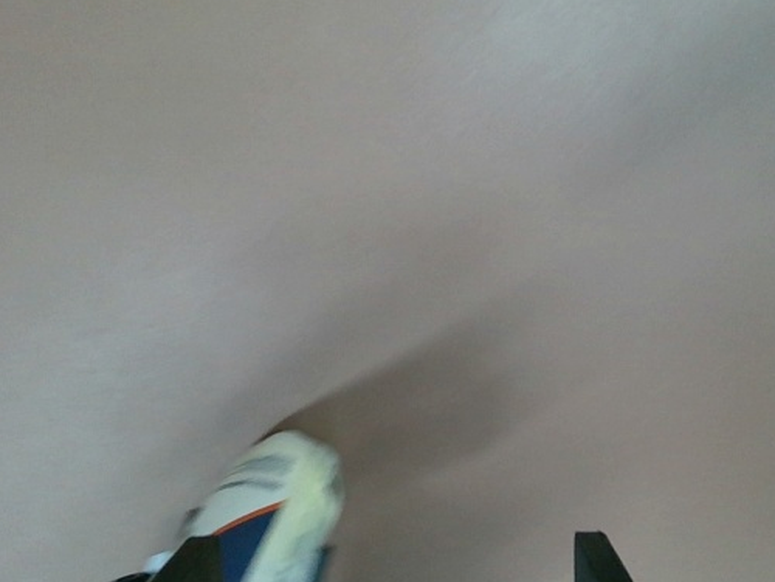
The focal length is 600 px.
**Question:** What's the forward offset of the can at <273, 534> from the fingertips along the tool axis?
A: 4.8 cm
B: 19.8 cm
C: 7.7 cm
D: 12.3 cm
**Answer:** D

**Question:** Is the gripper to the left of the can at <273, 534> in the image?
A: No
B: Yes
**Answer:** A

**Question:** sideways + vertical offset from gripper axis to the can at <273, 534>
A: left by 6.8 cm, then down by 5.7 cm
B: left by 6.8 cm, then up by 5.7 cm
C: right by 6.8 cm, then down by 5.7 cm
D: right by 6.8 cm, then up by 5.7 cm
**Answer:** A

